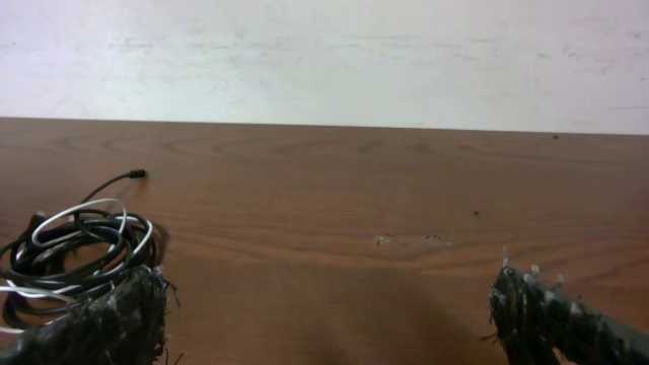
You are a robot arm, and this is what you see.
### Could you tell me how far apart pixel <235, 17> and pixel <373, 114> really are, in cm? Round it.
Estimated: 28 centimetres.

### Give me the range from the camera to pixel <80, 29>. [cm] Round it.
It's about 56 centimetres away.

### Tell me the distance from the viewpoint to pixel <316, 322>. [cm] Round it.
Estimated at 27 centimetres.

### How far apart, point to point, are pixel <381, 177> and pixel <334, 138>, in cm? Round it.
Best guess: 14 centimetres.

